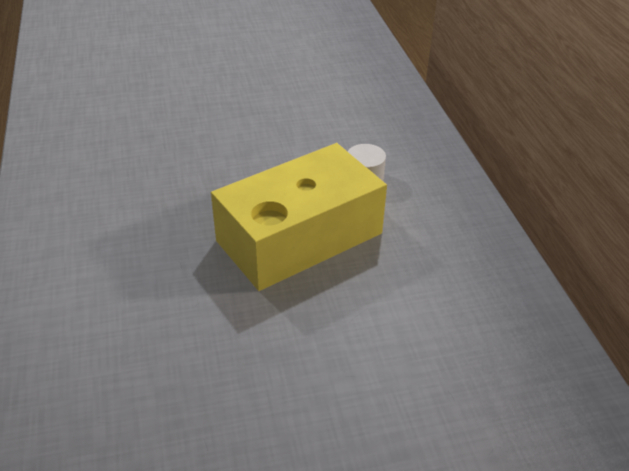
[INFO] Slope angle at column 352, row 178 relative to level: 0°
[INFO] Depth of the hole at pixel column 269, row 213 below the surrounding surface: 1.1 cm
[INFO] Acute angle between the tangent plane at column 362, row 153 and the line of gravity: 90°
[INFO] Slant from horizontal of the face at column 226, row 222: 90°
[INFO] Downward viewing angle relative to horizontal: 43°
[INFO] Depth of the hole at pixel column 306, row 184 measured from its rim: 0.7 cm
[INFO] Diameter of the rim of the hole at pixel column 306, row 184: 1.8 cm
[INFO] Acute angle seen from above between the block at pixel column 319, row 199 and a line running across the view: 34°
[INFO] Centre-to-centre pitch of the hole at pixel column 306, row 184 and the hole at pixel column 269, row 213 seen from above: 5.2 cm
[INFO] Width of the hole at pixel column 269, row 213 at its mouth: 3.2 cm
